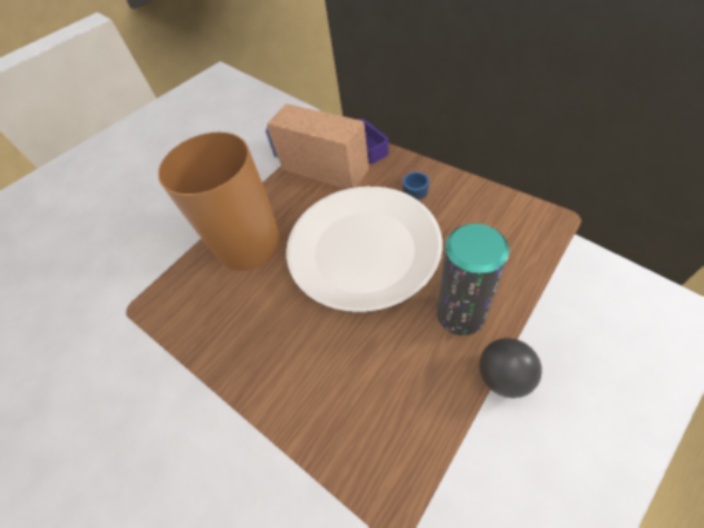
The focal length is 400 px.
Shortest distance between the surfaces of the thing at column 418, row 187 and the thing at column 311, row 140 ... 0.07 m
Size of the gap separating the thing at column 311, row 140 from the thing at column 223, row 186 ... 0.09 m
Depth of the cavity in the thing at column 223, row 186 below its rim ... 0.14 m
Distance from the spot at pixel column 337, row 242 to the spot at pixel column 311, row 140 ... 0.14 m
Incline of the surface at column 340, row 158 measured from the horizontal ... 90 deg
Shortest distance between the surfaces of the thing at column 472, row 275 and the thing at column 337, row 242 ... 0.02 m
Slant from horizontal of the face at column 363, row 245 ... 0 deg
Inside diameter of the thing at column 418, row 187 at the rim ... 0.03 m
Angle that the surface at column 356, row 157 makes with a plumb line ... 0 deg
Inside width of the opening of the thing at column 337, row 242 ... 0.19 m
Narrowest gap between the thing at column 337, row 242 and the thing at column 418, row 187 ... 0.01 m
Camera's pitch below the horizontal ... 55 deg
